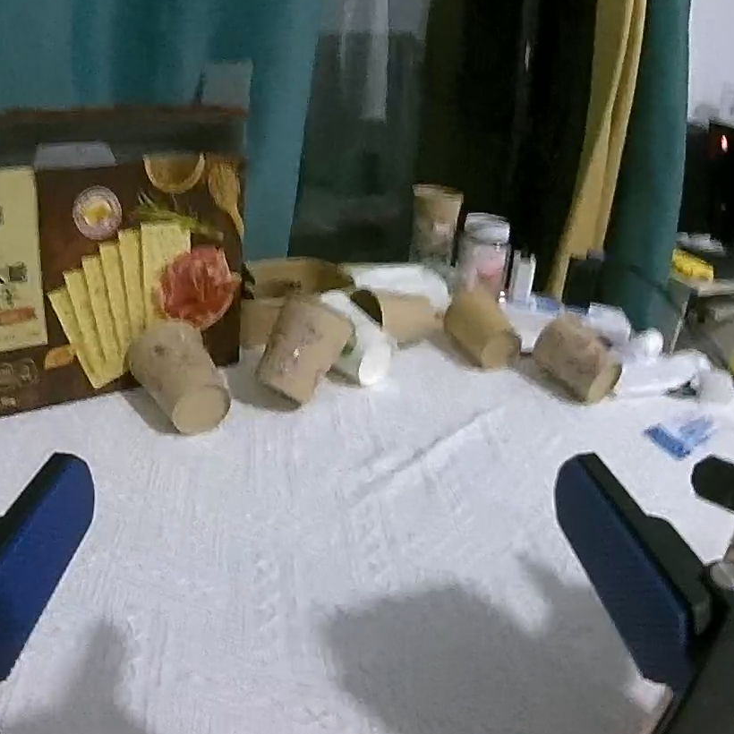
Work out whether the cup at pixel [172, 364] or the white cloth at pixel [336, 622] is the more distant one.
The cup

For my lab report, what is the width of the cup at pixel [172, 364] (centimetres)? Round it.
6 cm

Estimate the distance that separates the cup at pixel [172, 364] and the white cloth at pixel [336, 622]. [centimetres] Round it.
26 cm

